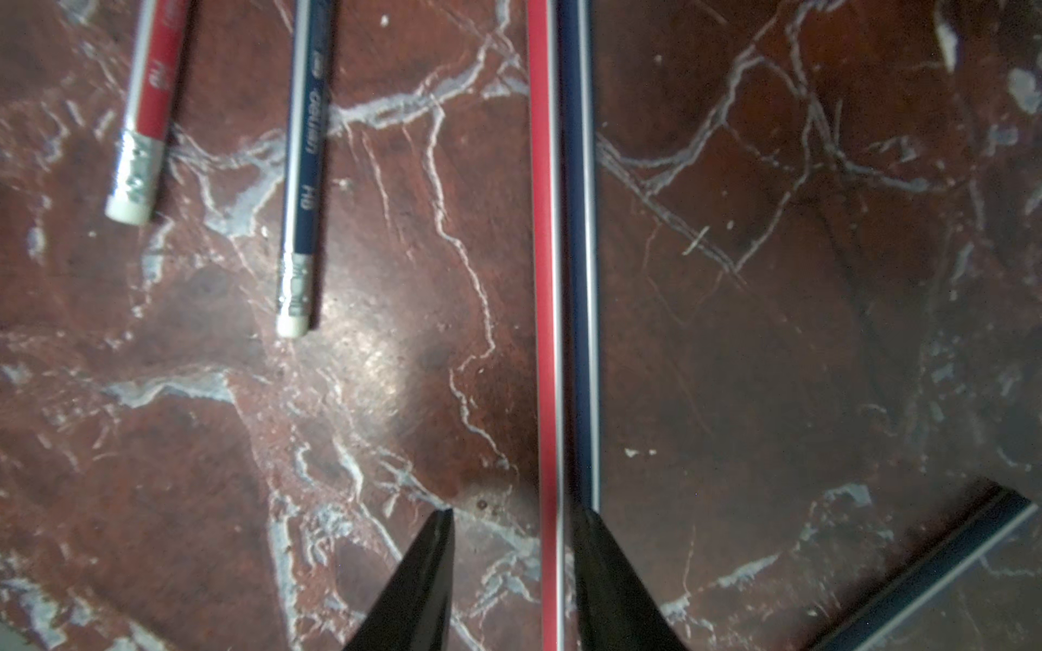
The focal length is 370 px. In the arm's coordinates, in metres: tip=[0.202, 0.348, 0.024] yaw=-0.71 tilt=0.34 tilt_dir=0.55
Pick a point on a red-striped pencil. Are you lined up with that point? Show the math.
Red-striped pencil: at (153, 118)
Spot straight below the gripper: (509, 496)
Error right in the picture ≈ -0.081 m
Error up in the picture ≈ 0.093 m
Picture right, in the arm's axes = (cos(yaw), sin(yaw)) = (cos(-0.71), sin(-0.71)) = (0.758, -0.652)
Picture up, in the arm's axes = (-sin(yaw), cos(yaw)) = (0.652, 0.758)
Move = error right × picture right + error up × picture up = -0.081 × (0.758, -0.652) + 0.093 × (0.652, 0.758) = (-0.001, 0.123) m
Target = tip + move = (0.202, 0.348) + (-0.001, 0.123) = (0.201, 0.471) m
Length of the move = √((-0.001)² + 0.123²) = 0.123 m
Lined up (within 0.02 m)? 0.123 ≥ 0.02, so no
